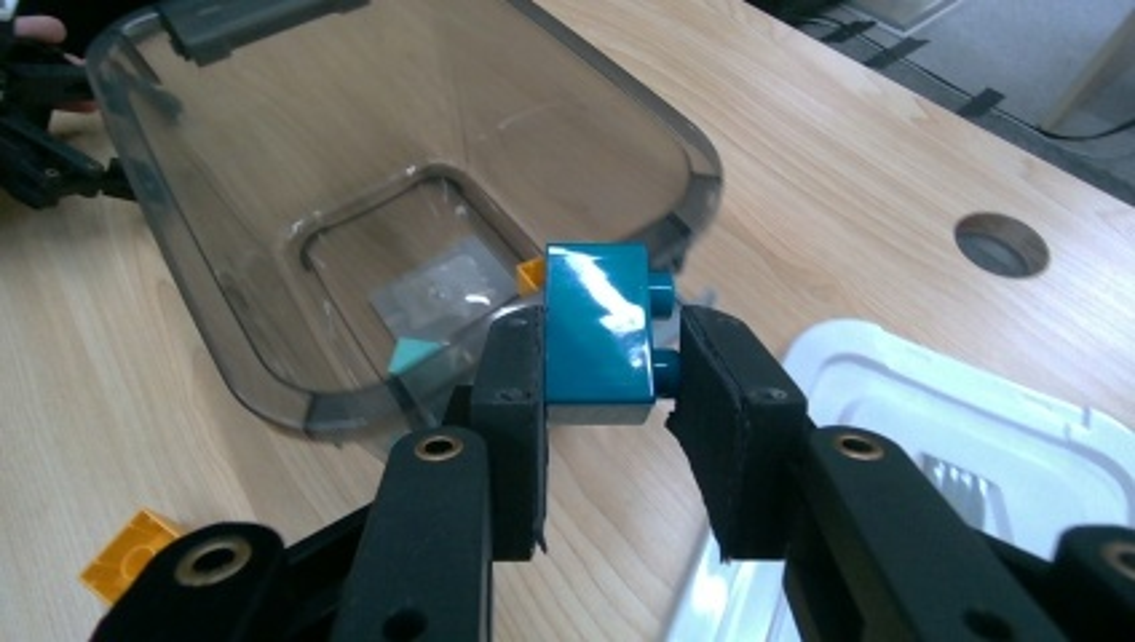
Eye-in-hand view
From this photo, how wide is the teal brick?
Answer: 18 millimeters.
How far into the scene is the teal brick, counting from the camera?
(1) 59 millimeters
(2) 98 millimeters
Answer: (2)
